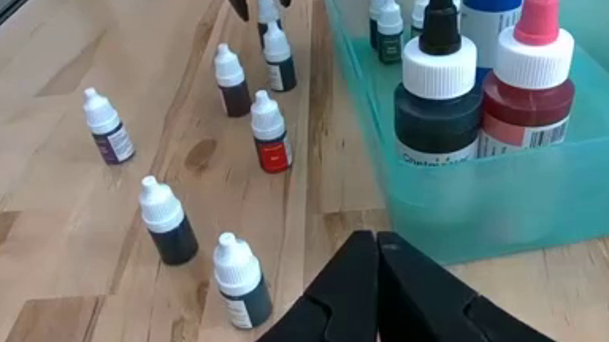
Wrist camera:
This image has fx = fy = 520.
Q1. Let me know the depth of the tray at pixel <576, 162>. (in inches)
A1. Somewhere near 7.4 in.

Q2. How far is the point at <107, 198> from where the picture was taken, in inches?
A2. I'd say 11.7 in.

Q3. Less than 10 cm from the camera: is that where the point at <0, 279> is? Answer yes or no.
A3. no

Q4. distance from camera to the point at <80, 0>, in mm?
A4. That's 553 mm.

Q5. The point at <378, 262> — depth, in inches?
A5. Close to 3.5 in.

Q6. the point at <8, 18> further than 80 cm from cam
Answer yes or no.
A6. no

